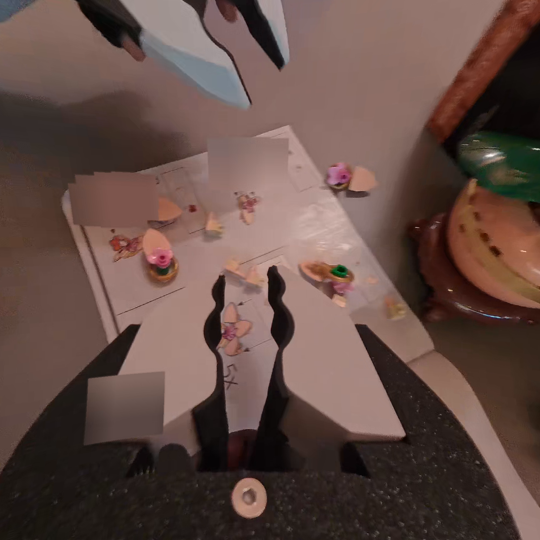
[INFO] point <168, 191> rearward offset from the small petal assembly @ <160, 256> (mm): 35
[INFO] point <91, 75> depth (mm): 257
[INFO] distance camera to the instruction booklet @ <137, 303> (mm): 176
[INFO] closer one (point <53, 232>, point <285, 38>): point <285, 38>
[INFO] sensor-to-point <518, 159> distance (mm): 127
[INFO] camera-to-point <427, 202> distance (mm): 229
